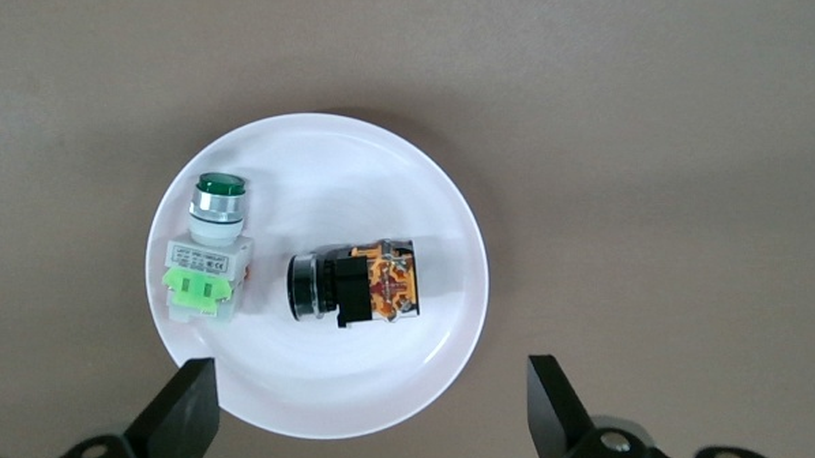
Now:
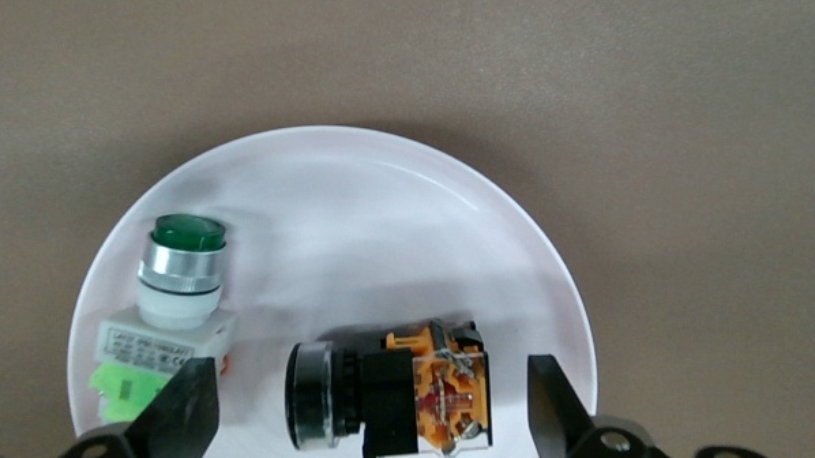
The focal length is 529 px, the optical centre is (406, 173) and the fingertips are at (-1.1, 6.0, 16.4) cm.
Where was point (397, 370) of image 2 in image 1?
[357, 267]
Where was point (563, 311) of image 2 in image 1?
[468, 233]
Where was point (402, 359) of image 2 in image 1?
[361, 261]
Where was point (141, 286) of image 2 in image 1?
[192, 218]
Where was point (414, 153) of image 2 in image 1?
[371, 130]
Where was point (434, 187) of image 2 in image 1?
[384, 152]
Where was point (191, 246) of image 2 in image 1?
[223, 192]
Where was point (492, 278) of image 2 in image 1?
[422, 211]
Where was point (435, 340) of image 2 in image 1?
[383, 250]
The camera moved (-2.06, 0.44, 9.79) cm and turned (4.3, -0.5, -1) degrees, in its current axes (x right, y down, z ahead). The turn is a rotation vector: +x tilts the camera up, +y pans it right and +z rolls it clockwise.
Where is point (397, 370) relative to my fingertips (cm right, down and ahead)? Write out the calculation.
In image 1: (357, 267)
Lens distortion: small
Without the rotation = (357, 267) rotated by (-4.3, 0.5, 1) degrees = (359, 308)
Shift in y = 308 − 370 = -62 px
Pixels from centre = 308 − 173 = 135 px
Depth = (focal length × move down − pixels from centre × move ahead) / shift = (529 × 0.44 − 135 × 9.79) / (-62) = (232.76 − 1321.65) / (-62) = -1088.89 / (-62) = 17.6 cm
Right of the camera = (x − centre x) × depth / focal length = (397 − 406) × 17.6 / 529 = -0.3 cm
Down from the camera = (y − centre y) × depth / focal length = (370 − 173) × 17.6 / 529 = 6.6 cm
From the fingertips = (right, down, depth) − fingertips = (-0.3, 6.6, 17.6) − (-1.1, 6.0, 16.4) = (0.8, 0.6, 1.2) cm
Would closing now pinch that exact spot? maybe
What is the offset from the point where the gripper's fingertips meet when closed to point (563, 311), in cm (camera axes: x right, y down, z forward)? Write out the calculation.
In image 1: (468, 233)
Lens distortion: small
Without the rotation = (468, 233) rotated by (-4.3, 0.5, 1) degrees = (472, 275)
Shift in x = 472 − 563 = -91 px
Pixels from centre = 472 − 406 = 66 px
Depth = (focal length × move right − pixels from centre × move ahead) / shift = (529 × (-2.06) − 66 × 9.79) / (-91) = (-1089.74 − 646.14) / (-91) = -1735.88 / (-91) = 19.1 cm
Right of the camera = (x − centre x) × depth / focal length = (563 − 406) × 19.1 / 529 = 5.7 cm
Down from the camera = (y − centre y) × depth / focal length = (311 − 173) × 19.1 / 529 = 5.0 cm
From the fingertips = (right, down, depth) − fingertips = (5.7, 5.0, 19.1) − (-1.1, 6.0, 16.4) = (6.8, -1.0, 2.7) cm
Would closing now pinch that exact spot? no
